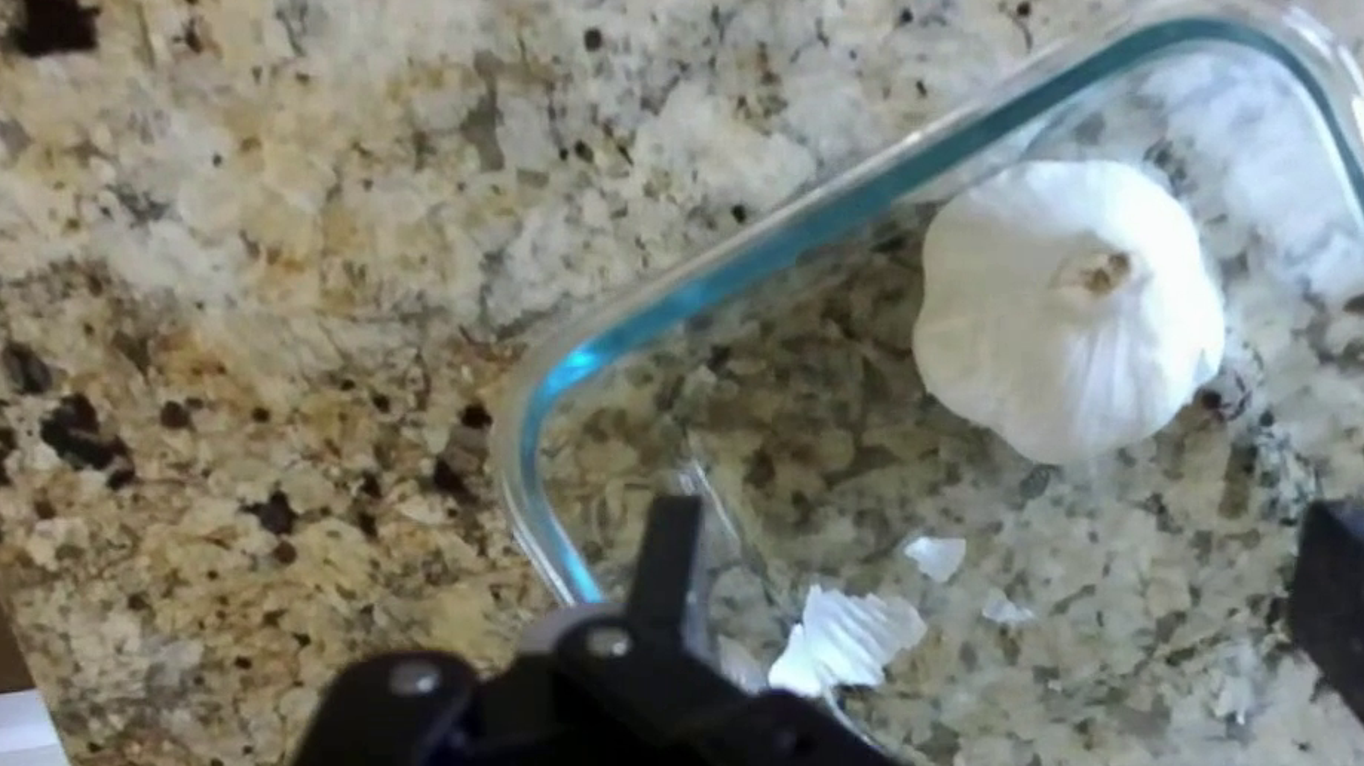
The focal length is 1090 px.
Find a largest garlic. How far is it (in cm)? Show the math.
Position in the image: (1069, 327)
Opposite edges: (916, 363), (1201, 256)
Apparent size = √((1201 − 916)² + (363 − 256)²) = 304 px
Physical size ≈ 5.9 cm
Depth = focal length × physical size ÷ apparent size = 1090 × 5.9 ÷ 304 = 21.2 cm
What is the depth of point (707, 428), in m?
0.260
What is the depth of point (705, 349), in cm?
25.3
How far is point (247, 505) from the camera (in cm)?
27.2
